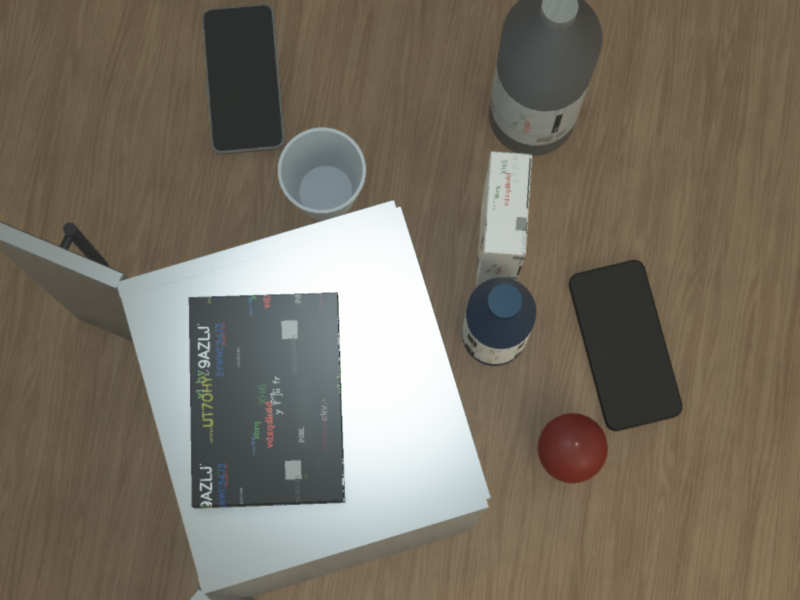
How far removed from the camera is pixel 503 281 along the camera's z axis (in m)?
1.54

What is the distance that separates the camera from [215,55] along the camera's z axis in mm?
1716

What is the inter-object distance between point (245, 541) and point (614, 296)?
56.0 cm

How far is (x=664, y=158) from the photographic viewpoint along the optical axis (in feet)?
5.59

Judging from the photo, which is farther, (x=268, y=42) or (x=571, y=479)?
(x=268, y=42)

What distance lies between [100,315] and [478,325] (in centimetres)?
34.1

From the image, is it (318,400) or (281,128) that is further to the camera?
(281,128)

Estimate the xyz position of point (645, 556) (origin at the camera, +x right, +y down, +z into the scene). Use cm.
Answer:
(23.5, 24.6, 163.4)

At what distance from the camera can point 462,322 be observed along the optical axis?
65.96 inches

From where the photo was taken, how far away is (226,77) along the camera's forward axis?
1.71 metres

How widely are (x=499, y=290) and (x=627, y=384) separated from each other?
22.8cm

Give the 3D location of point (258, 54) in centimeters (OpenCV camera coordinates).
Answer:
(-14.2, -24.7, 171.6)

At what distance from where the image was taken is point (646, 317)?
166.7 cm

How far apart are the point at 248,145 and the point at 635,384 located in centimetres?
44.9

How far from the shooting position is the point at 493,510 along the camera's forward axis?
1642 millimetres

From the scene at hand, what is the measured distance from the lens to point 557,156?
5.594ft

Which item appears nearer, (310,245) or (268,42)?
(310,245)
